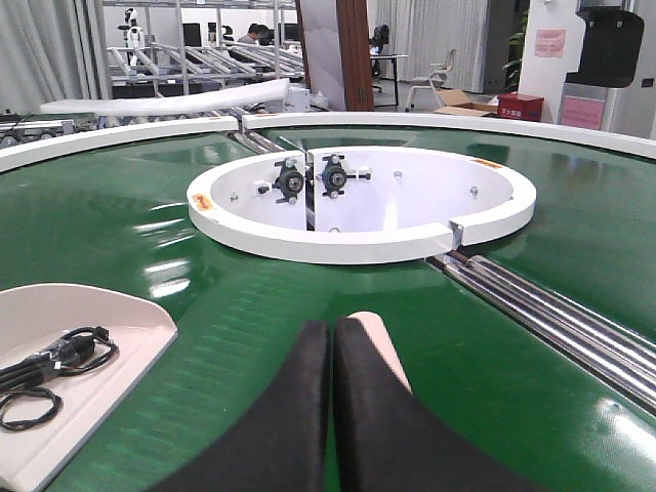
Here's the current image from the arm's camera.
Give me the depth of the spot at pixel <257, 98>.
around 202.2 cm

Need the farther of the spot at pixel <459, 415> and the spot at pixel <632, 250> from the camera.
the spot at pixel <632, 250>

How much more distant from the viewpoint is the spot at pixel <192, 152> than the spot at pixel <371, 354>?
around 123.7 cm

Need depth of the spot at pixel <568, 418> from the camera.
around 43.6 cm

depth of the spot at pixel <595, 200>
around 98.6 cm

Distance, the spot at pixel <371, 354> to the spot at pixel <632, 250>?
around 80.3 cm

